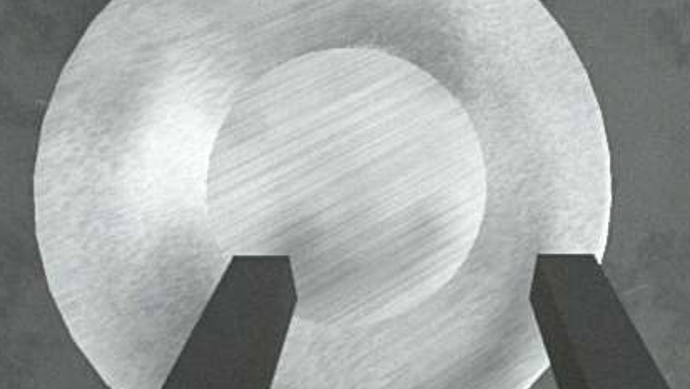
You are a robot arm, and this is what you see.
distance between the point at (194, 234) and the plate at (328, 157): 4.7 cm
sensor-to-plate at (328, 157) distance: 13.8 cm
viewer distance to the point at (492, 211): 13.9 cm
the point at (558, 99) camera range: 12.4 cm
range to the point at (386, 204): 14.0 cm
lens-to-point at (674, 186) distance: 14.5 cm
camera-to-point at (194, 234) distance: 13.7 cm
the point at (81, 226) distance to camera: 12.3 cm
